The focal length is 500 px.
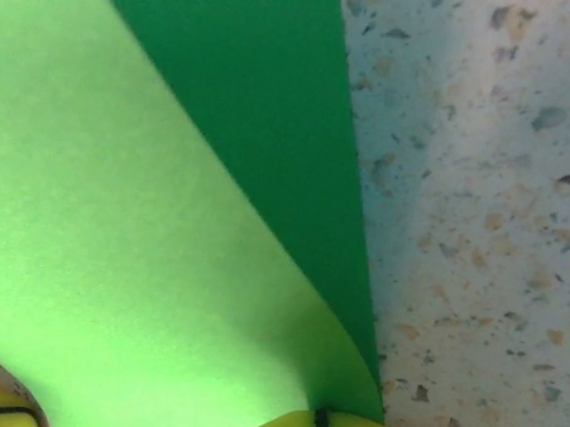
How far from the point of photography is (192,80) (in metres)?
0.083

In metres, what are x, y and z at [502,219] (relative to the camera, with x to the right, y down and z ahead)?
(0.029, 0.001, 0.065)

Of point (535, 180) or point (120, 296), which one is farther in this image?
point (120, 296)

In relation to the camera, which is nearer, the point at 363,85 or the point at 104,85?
the point at 363,85

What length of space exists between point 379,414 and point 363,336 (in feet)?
0.050

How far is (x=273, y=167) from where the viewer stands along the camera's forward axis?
3.14 inches

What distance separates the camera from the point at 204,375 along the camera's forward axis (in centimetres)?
10.1

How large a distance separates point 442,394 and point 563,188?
37 millimetres

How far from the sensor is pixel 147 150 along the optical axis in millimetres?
91

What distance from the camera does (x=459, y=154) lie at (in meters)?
0.066

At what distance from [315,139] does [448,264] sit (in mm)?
27

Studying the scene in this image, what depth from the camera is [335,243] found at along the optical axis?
0.078 metres

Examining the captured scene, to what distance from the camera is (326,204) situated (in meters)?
0.077

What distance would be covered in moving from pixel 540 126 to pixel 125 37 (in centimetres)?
6.6

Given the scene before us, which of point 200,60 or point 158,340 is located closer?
point 200,60

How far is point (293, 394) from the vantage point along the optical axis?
0.299 feet

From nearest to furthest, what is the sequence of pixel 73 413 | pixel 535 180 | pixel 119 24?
pixel 535 180 → pixel 119 24 → pixel 73 413

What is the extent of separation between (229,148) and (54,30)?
3.9 centimetres

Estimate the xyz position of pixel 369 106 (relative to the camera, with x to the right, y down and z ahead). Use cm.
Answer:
(1.2, -1.5, 7.0)

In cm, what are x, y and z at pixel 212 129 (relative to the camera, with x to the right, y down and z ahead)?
(-1.2, -1.4, 8.3)

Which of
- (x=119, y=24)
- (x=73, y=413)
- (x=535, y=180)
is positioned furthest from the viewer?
(x=73, y=413)

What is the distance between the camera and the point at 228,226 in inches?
3.43

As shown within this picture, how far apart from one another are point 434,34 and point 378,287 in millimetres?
37
